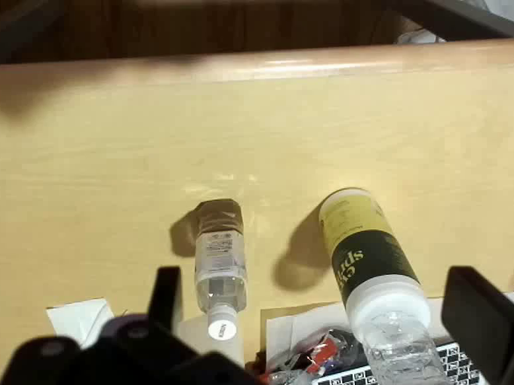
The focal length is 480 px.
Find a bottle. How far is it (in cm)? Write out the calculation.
Position in the image: (220, 256)
Edges: (195, 269), (245, 269)
Size in the image = 245 - 195 = 50 px
Real size ≈ 5.6 cm
Depth = focal length * real size / size in the image = 480 * 5.6 / 50 = 53.8 cm
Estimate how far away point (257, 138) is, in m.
0.605
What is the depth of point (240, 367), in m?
0.094
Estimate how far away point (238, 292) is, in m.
0.522
